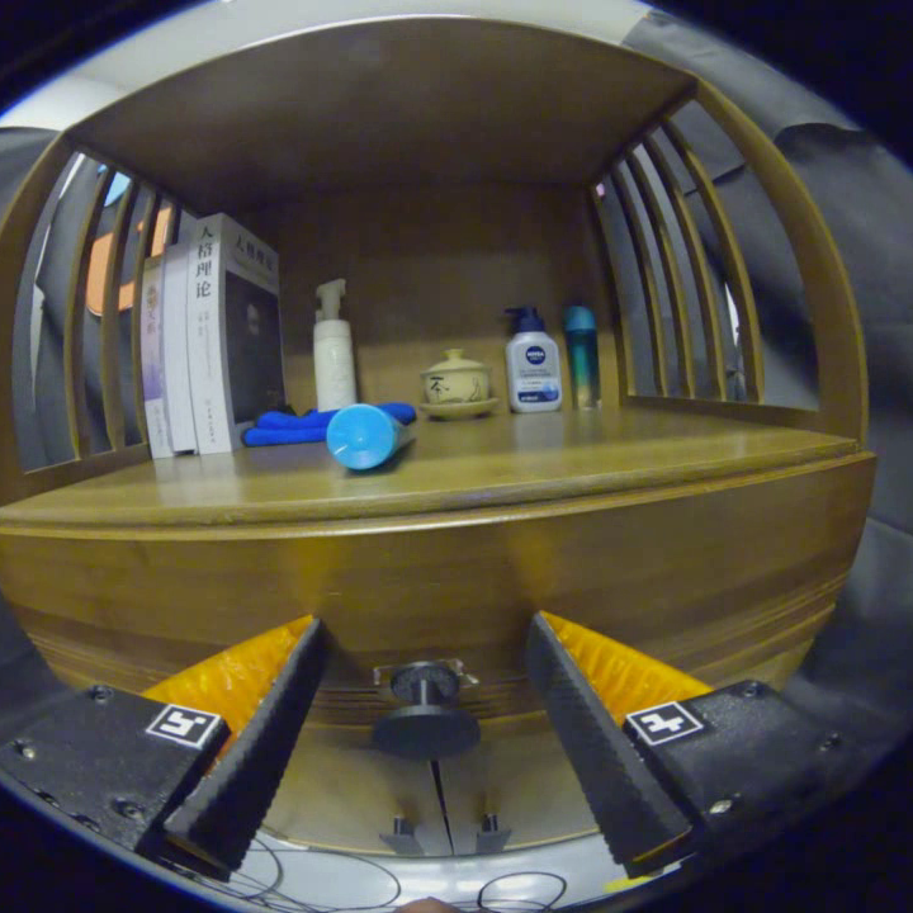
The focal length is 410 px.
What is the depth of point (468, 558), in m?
0.136
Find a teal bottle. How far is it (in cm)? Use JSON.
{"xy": [582, 355], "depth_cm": 50.7}
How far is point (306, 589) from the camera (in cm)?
13.7
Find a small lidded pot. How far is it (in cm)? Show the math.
Location: (457, 383)
Edges: (424, 384), (490, 384)
Span in pixels = 490 − 424 = 66 px
True span ≈ 8.2 cm
Depth = focal length × true span ÷ span in pixels = 410 × 8.2 ÷ 66 = 50.9 cm
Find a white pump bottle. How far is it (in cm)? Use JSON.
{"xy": [334, 349], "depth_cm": 48.1}
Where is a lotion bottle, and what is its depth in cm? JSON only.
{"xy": [534, 365], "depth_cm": 49.7}
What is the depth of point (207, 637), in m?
0.141
